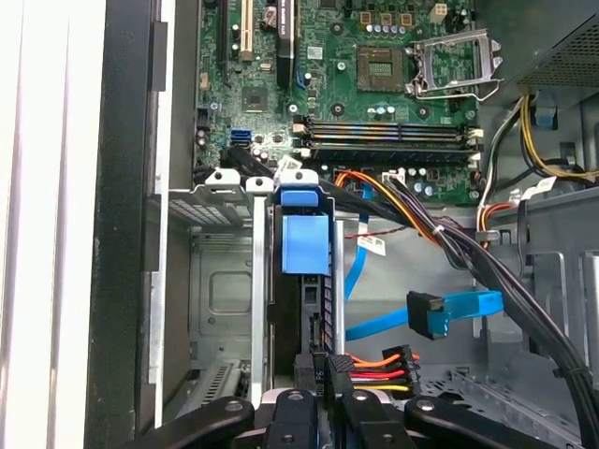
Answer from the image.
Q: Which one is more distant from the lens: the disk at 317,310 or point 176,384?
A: point 176,384
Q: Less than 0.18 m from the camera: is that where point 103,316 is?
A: yes
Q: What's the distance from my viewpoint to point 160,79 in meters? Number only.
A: 0.157
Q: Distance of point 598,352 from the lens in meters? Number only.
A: 0.169
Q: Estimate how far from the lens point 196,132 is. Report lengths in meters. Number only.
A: 0.299
